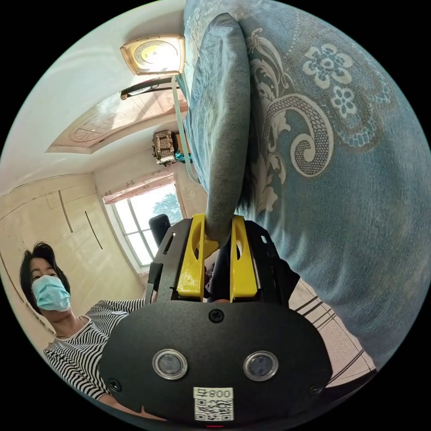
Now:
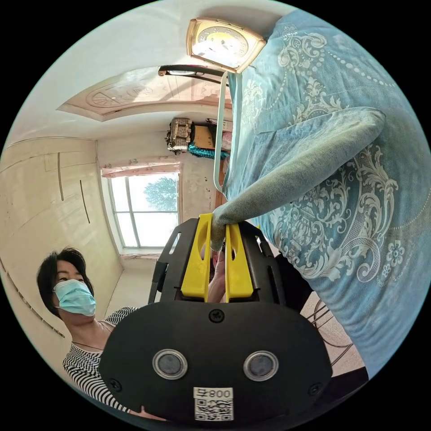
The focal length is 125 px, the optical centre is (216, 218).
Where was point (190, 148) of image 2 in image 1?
[177, 156]
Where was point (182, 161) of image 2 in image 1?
[174, 171]
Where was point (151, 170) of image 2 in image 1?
[148, 187]
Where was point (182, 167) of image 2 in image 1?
[176, 177]
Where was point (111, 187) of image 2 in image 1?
[117, 212]
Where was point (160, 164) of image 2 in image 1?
[155, 180]
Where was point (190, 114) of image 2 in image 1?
[167, 125]
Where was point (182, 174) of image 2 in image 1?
[178, 183]
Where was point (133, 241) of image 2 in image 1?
[148, 258]
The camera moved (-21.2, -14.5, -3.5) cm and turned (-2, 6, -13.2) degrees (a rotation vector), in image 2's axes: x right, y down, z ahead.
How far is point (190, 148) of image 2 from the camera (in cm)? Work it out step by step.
Same point in image 1: (177, 156)
Lens distortion: too large to triangulate
Depth ≈ 231.2 cm
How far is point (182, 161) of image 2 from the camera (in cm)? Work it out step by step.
Same point in image 1: (174, 171)
Lens distortion: too large to triangulate
Depth ≈ 304.7 cm
